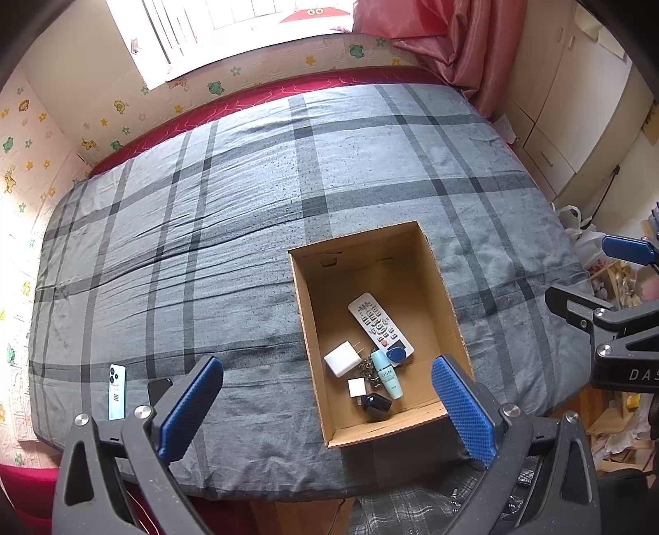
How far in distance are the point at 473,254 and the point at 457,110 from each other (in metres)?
0.596

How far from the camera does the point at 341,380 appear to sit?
1.335 feet

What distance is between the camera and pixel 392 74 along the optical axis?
0.836 meters

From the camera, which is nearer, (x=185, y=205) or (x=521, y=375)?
(x=521, y=375)

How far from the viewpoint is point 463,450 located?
0.327 metres

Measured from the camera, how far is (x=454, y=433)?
0.341 metres

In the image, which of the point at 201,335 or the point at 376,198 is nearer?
the point at 201,335

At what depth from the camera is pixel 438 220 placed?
0.505 metres

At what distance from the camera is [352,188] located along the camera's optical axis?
21.96 inches

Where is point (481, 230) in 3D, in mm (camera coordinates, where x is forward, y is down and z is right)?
(483, -121, 351)

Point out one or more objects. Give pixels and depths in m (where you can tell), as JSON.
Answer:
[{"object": "phone", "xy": [116, 391]}, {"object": "small white cube", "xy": [355, 388], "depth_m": 0.380}, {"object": "remote", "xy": [379, 323], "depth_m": 0.415}, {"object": "bed", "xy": [231, 231], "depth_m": 0.559}]

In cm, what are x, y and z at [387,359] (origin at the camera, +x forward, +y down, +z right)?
(38.9, 12.1, 10.0)

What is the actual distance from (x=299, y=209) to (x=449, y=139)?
0.507m

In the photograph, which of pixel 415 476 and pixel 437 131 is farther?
pixel 437 131

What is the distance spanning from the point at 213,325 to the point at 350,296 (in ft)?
0.908

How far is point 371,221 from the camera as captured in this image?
0.519m

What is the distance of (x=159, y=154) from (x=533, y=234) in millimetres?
1220

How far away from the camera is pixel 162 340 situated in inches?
18.34
